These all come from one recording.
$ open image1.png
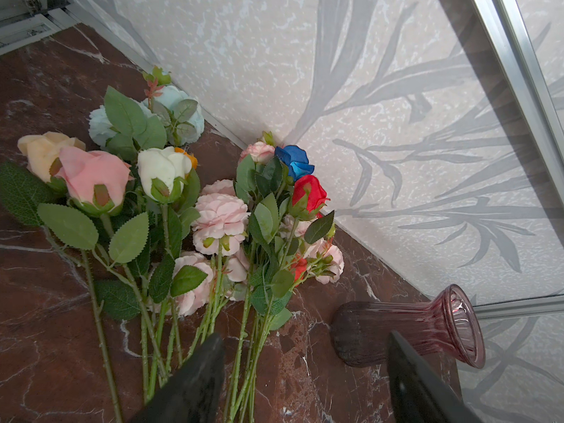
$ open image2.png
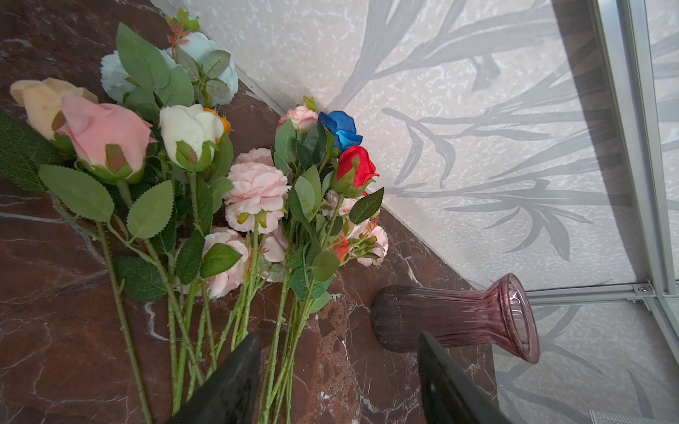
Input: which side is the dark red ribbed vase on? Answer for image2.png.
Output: Right.
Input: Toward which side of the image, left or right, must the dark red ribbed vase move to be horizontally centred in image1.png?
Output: Left.
